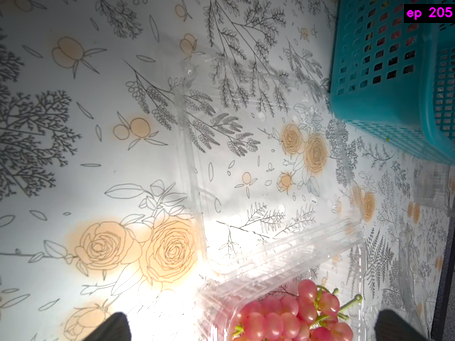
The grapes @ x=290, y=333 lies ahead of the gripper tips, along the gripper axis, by 7 cm.
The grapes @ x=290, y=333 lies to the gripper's right.
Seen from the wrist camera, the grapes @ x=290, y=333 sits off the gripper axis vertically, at 11 cm down.
